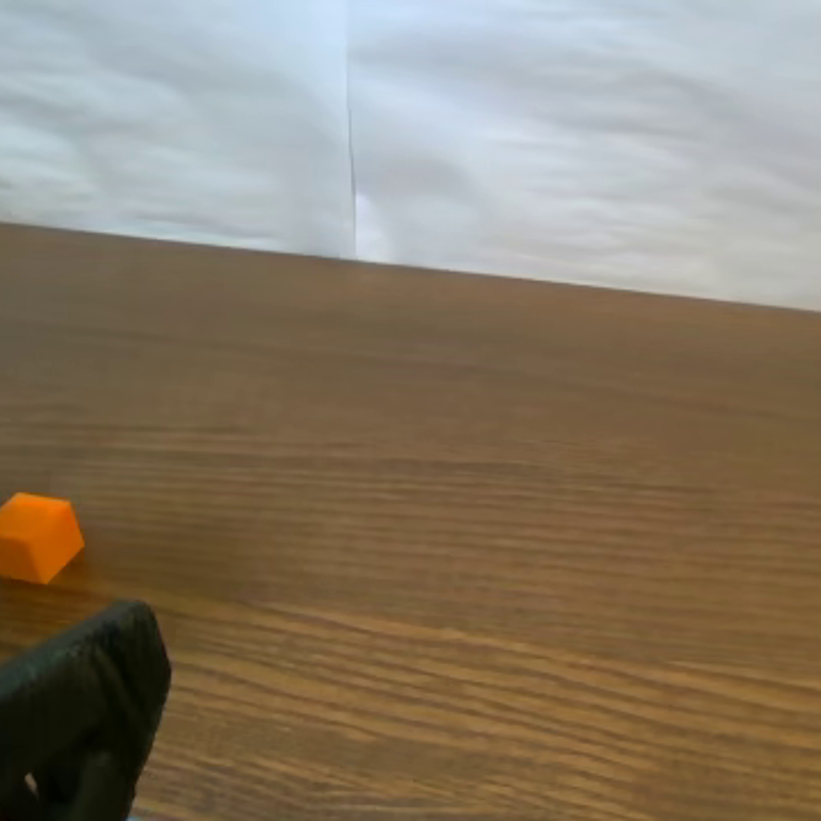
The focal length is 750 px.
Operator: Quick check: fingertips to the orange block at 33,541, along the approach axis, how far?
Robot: 14.8 centimetres
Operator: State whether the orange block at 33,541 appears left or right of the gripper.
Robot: left
